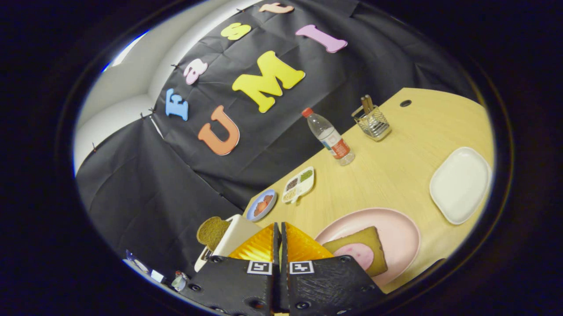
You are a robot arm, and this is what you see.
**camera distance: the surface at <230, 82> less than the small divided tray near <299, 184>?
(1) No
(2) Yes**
(1)

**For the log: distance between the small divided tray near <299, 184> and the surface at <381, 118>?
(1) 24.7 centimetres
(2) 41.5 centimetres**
(2)

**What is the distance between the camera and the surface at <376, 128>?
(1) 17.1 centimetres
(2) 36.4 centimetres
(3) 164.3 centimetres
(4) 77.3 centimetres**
(2)

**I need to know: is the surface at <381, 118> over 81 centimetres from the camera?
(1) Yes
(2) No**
(2)

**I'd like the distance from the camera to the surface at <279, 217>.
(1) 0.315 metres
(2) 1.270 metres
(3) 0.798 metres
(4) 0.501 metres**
(4)

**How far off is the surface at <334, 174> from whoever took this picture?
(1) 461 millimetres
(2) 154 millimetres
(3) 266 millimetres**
(1)

